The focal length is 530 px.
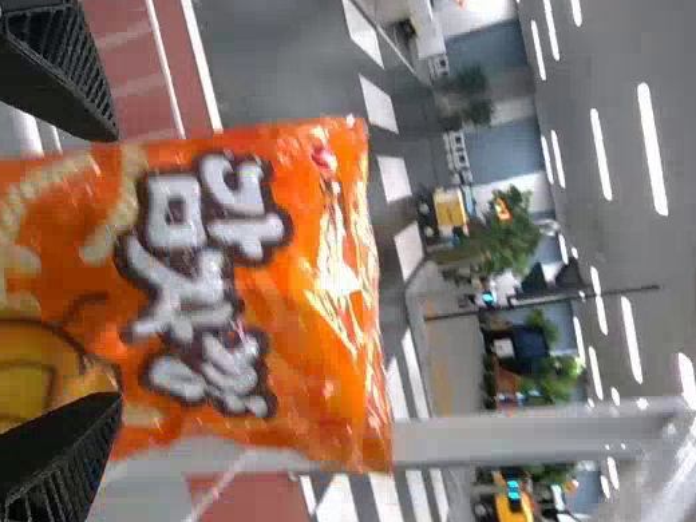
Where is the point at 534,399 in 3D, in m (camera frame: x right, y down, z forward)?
(3.080, 2.301, 8.822)

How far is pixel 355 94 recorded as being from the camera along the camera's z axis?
5.396m

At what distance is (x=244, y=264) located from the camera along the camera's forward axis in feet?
0.636

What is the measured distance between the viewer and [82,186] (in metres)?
0.189

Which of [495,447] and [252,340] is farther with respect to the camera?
[495,447]

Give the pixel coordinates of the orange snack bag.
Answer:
(347,248)

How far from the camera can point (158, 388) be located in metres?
0.189

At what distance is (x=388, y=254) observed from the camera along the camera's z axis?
548.9 cm

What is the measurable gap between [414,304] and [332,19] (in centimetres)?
303.2

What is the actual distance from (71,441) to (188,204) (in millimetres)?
94

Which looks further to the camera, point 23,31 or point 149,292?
point 149,292

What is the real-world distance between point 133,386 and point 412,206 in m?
6.758

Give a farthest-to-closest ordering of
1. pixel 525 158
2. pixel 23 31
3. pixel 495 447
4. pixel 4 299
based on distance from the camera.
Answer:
pixel 525 158 > pixel 495 447 > pixel 4 299 > pixel 23 31

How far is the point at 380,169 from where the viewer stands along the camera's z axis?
5.798 metres

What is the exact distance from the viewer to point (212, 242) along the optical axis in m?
0.193

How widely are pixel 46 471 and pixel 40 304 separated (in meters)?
0.086

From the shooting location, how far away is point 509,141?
820.0 centimetres

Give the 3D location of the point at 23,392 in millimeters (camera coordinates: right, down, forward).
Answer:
(-113, 46, 178)
